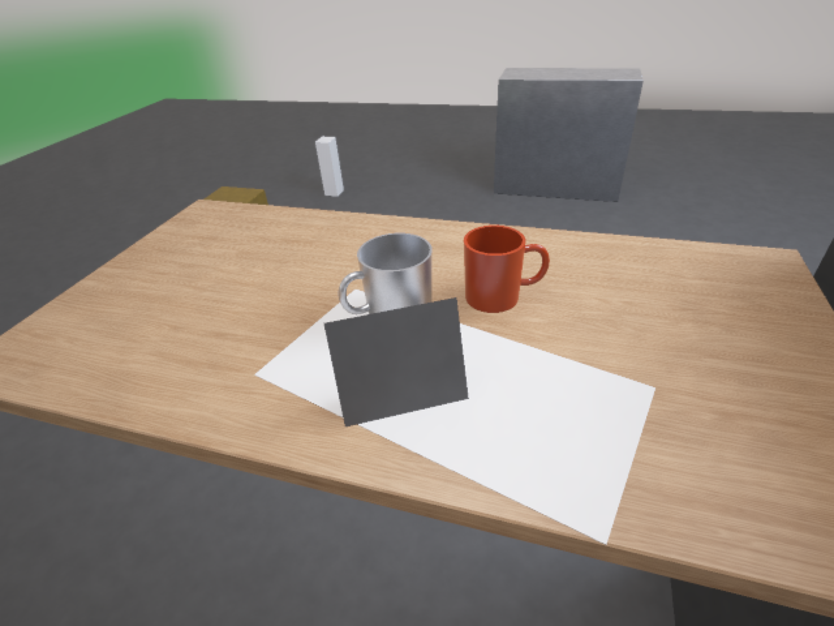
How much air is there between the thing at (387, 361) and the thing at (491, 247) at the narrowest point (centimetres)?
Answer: 12 centimetres
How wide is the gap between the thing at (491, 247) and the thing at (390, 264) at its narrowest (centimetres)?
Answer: 4 centimetres
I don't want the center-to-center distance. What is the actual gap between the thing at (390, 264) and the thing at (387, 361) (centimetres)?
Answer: 9 centimetres
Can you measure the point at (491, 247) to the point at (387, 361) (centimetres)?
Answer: 26 centimetres
